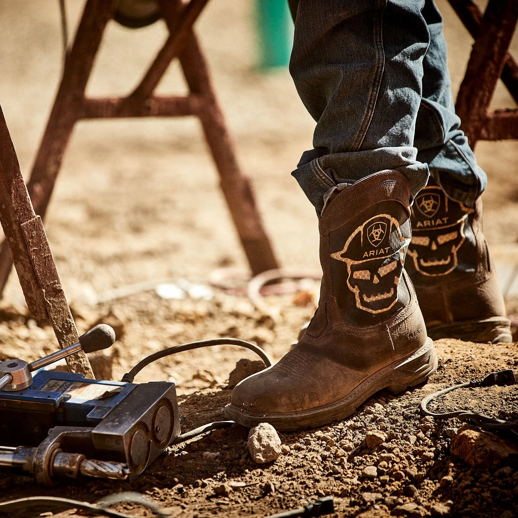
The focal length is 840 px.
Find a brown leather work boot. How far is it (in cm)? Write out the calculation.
Pixel: (349, 318)
Endpoints: (301, 427), (407, 181)
Apparent span = sqrt((407 - 301)^2 + (427 - 181)^2) = 268 px
Actual span: about 36.0 cm
Depth = focal length * actual span / apparent span = 840 * 36.0 / 268 = 112.8 cm
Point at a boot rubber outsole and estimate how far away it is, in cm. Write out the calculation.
Pixel: (353, 399)
Endpoints: (237, 422), (436, 363)
Apparent span = sqrt((436 - 237)^2 + (422 - 363)^2) = 208 px
Actual span: about 28.0 cm
Depth = focal length * actual span / apparent span = 840 * 28.0 / 208 = 113.1 cm
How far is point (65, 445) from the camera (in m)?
0.994
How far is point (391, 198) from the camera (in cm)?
110.0
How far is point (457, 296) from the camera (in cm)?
131.5
